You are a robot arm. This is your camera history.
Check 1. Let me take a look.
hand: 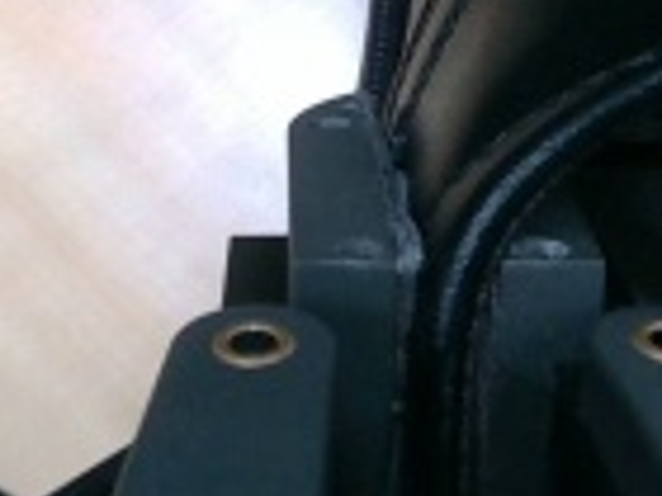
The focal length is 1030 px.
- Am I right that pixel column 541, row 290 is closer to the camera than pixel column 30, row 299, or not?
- Yep.
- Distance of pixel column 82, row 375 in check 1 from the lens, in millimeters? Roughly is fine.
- 297 mm.
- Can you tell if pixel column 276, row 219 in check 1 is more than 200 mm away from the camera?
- Yep.
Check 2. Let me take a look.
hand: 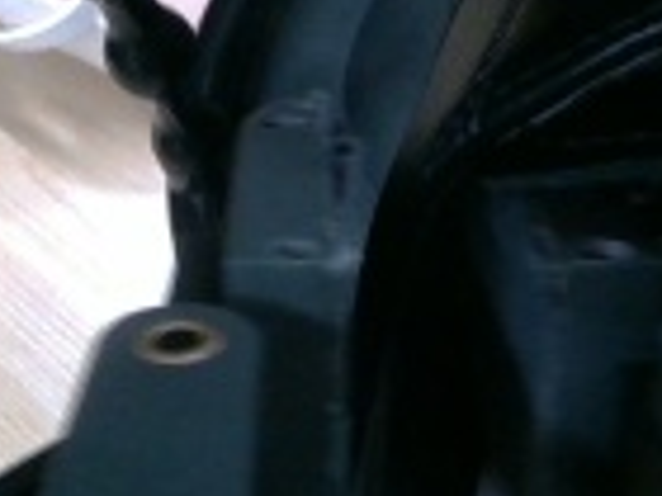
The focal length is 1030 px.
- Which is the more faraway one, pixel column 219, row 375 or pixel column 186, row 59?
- Pixel column 186, row 59.
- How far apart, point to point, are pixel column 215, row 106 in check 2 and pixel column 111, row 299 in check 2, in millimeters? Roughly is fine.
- 152 mm.
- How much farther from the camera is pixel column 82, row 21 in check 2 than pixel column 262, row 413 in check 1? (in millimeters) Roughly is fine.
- 234 mm.
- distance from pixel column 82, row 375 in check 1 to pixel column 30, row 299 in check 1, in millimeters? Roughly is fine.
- 29 mm.
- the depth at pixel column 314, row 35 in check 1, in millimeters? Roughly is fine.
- 318 mm.
